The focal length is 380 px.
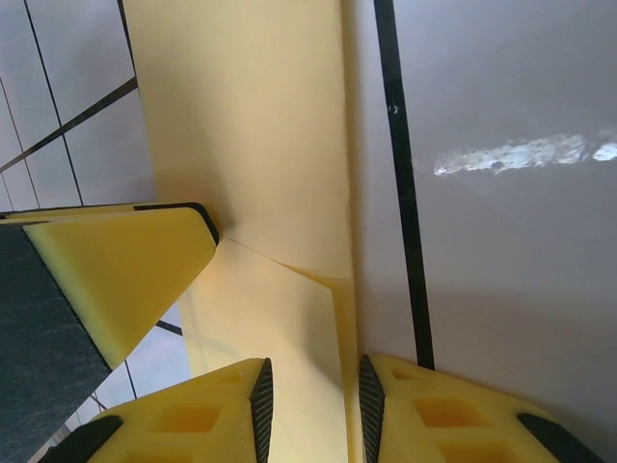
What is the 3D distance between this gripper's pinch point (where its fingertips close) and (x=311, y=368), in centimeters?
1.6

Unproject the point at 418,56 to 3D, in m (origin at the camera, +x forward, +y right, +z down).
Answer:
(0.067, 0.020, -0.032)

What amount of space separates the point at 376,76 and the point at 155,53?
85mm

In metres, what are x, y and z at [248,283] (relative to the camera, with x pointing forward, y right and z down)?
(0.119, -0.019, 0.015)

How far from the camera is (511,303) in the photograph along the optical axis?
2.63 inches

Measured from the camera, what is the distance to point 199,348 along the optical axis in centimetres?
15.5

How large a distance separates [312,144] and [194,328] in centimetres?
10.0

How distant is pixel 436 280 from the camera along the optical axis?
0.248 feet

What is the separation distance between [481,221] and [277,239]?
0.055m

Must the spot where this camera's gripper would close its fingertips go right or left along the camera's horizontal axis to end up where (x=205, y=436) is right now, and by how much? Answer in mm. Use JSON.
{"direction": "left", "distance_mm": 18}

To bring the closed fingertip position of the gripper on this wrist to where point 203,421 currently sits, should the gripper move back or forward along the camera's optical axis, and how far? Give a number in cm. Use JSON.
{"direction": "back", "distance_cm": 2.2}

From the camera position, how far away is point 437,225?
72 millimetres

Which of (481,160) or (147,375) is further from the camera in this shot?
(147,375)

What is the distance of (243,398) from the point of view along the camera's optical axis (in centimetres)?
6.9

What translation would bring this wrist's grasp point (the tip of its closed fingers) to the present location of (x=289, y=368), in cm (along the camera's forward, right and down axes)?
(2.3, -0.8, 0.6)

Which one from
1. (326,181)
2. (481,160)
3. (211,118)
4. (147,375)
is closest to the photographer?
(481,160)

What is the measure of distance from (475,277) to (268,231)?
0.185ft

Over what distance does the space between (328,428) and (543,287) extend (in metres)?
0.076

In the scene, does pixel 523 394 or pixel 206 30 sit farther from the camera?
pixel 206 30

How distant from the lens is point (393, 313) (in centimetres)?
8.5

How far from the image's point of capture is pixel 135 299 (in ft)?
0.287

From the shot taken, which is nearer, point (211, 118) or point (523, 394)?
point (523, 394)

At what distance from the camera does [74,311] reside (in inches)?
3.13

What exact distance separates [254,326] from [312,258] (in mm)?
40

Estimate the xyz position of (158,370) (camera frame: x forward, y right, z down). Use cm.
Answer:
(19.5, -7.7, 7.0)

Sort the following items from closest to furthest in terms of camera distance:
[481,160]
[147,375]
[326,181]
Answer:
[481,160]
[326,181]
[147,375]

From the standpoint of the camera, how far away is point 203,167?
0.394 feet
